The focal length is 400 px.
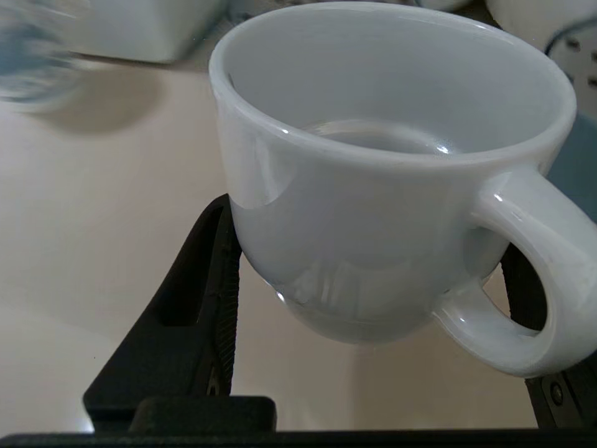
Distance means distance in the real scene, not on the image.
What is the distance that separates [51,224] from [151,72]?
0.154m

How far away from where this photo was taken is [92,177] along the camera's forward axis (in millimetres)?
277

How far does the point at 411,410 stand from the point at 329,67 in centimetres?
13.8

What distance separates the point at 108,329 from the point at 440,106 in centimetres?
18.3

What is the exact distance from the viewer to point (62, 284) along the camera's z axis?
0.227m

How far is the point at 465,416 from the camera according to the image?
0.163 meters

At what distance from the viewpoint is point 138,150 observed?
0.289 m

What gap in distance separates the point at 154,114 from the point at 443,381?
265 mm

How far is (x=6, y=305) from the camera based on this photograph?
0.732 feet

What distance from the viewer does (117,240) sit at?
24.2 centimetres

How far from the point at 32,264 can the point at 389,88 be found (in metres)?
0.217

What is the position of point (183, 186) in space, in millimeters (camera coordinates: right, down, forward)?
(-71, -24, 263)

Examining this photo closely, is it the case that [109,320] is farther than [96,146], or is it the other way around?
[96,146]

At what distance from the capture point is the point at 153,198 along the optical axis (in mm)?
260

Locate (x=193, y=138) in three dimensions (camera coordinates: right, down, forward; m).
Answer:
(-0.072, -0.059, 0.291)

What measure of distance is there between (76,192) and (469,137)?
24.4 centimetres

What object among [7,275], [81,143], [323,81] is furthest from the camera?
[81,143]

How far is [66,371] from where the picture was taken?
0.647ft

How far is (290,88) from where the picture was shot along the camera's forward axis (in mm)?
121

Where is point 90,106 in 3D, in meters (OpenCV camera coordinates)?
(-0.157, -0.090, 0.326)

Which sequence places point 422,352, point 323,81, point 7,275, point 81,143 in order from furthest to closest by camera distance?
point 81,143 > point 7,275 > point 422,352 > point 323,81

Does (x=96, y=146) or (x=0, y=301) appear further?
(x=96, y=146)

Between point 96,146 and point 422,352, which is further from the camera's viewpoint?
point 96,146
